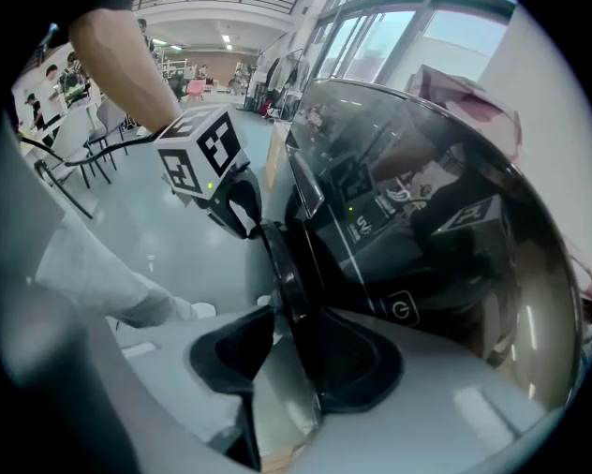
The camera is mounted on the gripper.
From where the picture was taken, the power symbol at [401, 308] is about 6.0 centimeters away.
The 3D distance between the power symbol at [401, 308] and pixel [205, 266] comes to 88.5 centimeters.
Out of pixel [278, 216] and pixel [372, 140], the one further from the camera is pixel [278, 216].
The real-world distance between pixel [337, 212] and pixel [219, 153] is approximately 13.7 centimeters.
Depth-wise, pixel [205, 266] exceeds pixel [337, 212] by 61.4 centimeters.
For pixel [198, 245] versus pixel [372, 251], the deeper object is pixel [198, 245].
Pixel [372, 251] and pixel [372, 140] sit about 7.1 centimeters from each other.
